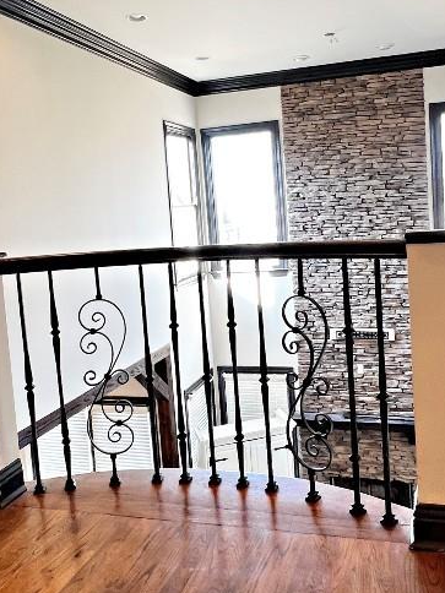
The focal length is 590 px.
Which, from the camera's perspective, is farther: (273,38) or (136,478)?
(273,38)

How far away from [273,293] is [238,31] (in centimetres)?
302

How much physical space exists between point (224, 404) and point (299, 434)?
1.06 metres

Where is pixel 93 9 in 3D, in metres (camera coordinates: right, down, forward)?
(-0.90, -2.01, 4.00)

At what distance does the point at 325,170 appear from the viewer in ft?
21.0

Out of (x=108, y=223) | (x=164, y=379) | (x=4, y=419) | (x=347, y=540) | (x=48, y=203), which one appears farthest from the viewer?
(x=164, y=379)

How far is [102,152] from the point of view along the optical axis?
4.83m

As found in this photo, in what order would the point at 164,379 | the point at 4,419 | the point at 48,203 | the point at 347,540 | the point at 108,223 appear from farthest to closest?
the point at 164,379 > the point at 108,223 > the point at 48,203 > the point at 4,419 > the point at 347,540

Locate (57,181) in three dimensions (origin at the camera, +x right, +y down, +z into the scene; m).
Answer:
(-1.20, -0.84, 4.25)

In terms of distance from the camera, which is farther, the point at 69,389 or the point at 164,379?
the point at 164,379

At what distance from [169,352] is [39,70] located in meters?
3.07

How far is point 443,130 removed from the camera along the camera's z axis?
603 centimetres

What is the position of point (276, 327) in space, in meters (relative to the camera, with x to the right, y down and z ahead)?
(0.63, 0.35, 6.80)

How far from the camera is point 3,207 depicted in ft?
12.2

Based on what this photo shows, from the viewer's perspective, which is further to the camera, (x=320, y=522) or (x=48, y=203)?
(x=48, y=203)

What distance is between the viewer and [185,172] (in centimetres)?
668

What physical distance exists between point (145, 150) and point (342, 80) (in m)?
2.33

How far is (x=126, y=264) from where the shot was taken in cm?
209

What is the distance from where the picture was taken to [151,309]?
18.9ft

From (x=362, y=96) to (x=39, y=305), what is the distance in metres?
4.10

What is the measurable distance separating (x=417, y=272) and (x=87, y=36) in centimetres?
383

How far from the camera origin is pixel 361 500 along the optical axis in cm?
195

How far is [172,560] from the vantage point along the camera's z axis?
177cm
